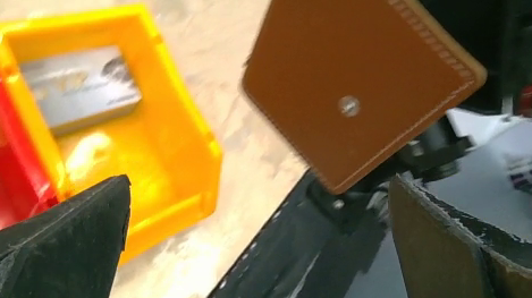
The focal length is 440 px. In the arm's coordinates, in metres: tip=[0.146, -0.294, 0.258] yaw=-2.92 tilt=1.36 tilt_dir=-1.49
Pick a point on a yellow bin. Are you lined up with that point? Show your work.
Yellow bin: pixel (162, 145)
Spot straight below the gripper: (89, 269)
Offset right in the picture ≈ 0.039 m
Offset up in the picture ≈ 0.105 m
Picture right, in the arm's axes = (cos(yaw), sin(yaw)) = (cos(-2.92), sin(-2.92)) = (-0.976, -0.220)
Picture up, in the arm's axes = (-sin(yaw), cos(yaw)) = (0.220, -0.976)
Move = offset right · picture right + offset up · picture up = 0.039 · (-0.976, -0.220) + 0.105 · (0.220, -0.976) = (-0.015, -0.111) m
New position = tip + move = (0.146, -0.294) + (-0.015, -0.111) = (0.131, -0.405) m
Distance to move = √((-0.015)² + (-0.111)²) = 0.112 m
Lined up (within 0.02 m)? 0.112 ≥ 0.02, so no
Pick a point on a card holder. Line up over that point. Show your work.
Card holder: pixel (354, 69)
Spot straight below the gripper: (89, 269)
Offset right in the picture ≈ 0.027 m
Offset up in the picture ≈ 0.044 m
Picture right, in the arm's axes = (cos(yaw), sin(yaw)) = (cos(-2.92), sin(-2.92)) = (-0.976, -0.220)
Picture up, in the arm's axes = (-sin(yaw), cos(yaw)) = (0.220, -0.976)
Move = offset right · picture right + offset up · picture up = 0.027 · (-0.976, -0.220) + 0.044 · (0.220, -0.976) = (-0.017, -0.049) m
New position = tip + move = (0.146, -0.294) + (-0.017, -0.049) = (0.129, -0.343) m
Distance to move = √((-0.017)² + (-0.049)²) = 0.052 m
Lined up before the move (within 0.02 m)? 0.052 ≥ 0.02, so no
